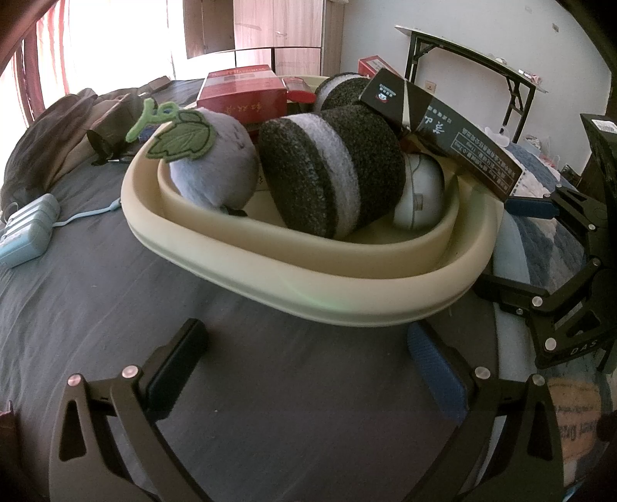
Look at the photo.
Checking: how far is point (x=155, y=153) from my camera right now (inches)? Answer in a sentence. Seen from the camera, point (x=155, y=153) lies at a depth of 2.9 in.
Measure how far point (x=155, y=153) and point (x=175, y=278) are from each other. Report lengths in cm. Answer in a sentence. Point (x=155, y=153) and point (x=175, y=278) sit about 7.2 cm from each other.
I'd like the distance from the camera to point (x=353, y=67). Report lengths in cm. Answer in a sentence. Along the camera's viewing axis, point (x=353, y=67) is 157.8 cm out.
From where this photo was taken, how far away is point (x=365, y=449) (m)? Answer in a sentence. The range from the camera to point (x=365, y=449) is 0.075 m.
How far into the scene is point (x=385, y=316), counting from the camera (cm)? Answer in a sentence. Point (x=385, y=316) has a depth from the camera of 7.6 cm.
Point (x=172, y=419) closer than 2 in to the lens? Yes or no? no
